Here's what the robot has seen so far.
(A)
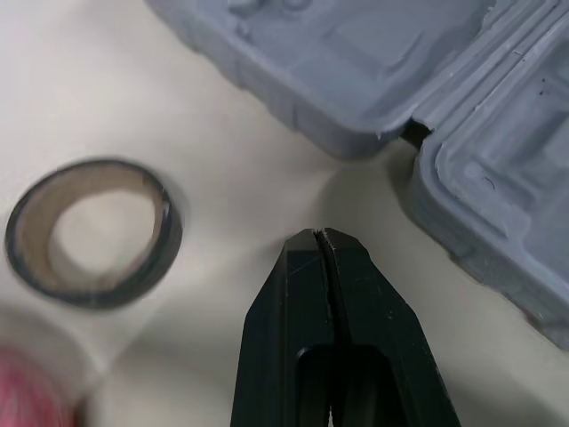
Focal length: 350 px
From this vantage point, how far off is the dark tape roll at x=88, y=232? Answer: 4.0 in
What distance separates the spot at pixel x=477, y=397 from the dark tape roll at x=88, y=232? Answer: 4.4 in
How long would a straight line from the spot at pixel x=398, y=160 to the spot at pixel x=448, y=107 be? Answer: 0.8 in
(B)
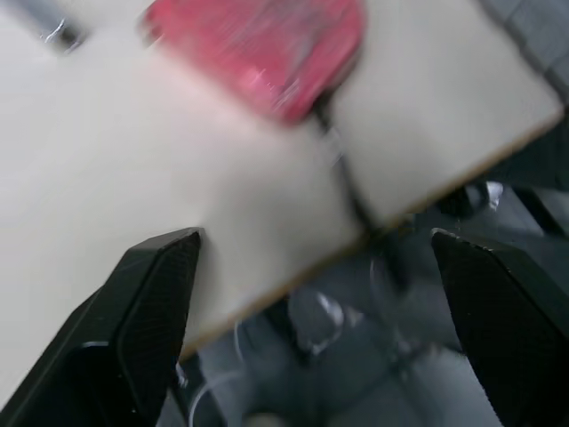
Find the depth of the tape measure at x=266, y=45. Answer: 4.1 in
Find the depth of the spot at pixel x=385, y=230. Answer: 4.2 in
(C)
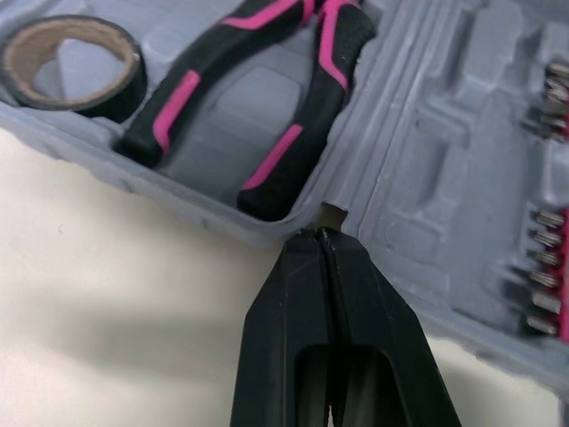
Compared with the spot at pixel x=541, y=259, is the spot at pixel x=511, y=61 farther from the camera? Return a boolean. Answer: True
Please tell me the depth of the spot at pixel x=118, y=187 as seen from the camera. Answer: 4.2 in
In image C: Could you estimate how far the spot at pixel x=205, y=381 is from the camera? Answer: 3.6 in
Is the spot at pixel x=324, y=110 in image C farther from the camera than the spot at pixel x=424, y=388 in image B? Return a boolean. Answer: False
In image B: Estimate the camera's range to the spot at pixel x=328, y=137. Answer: 4.3 in
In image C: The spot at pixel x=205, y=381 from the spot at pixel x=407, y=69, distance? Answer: 4.9 in
